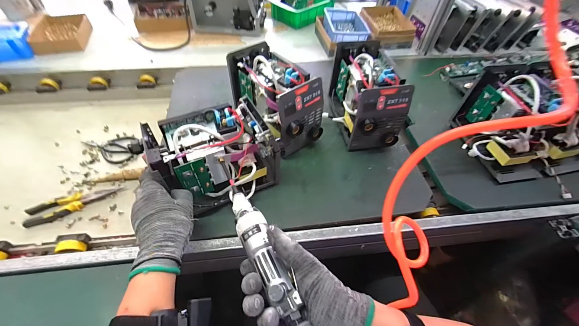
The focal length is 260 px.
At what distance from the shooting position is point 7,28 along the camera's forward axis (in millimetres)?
844

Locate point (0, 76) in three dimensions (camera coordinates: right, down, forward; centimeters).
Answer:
(-90.8, -27.0, 81.8)

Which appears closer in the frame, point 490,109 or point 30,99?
point 490,109

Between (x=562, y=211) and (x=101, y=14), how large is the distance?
159.1 cm

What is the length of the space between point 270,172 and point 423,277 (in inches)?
33.05

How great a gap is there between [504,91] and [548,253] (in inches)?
16.38

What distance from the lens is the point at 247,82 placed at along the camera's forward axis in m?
0.586

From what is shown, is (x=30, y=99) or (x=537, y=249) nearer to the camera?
(x=537, y=249)

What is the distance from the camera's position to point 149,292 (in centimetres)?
30.8

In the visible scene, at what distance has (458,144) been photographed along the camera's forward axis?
1.944 ft

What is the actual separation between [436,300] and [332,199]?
0.781 metres

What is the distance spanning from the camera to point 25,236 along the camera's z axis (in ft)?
1.828

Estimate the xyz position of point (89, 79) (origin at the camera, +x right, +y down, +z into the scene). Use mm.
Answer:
(-646, -270, 844)

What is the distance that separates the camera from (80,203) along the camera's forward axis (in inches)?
23.47

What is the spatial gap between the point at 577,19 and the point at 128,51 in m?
1.691

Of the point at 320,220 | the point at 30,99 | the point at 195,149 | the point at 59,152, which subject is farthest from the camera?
the point at 30,99

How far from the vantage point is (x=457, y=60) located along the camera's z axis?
0.824 m

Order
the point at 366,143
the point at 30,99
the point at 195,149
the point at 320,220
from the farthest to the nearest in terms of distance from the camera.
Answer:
the point at 30,99 → the point at 366,143 → the point at 320,220 → the point at 195,149

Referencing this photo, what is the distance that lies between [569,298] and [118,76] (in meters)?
1.441

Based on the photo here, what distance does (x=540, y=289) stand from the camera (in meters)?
0.748

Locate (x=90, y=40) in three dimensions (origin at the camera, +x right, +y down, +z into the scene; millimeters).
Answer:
(-700, -428, 917)

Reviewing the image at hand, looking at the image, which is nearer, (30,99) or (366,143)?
(366,143)

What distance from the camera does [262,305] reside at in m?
0.283
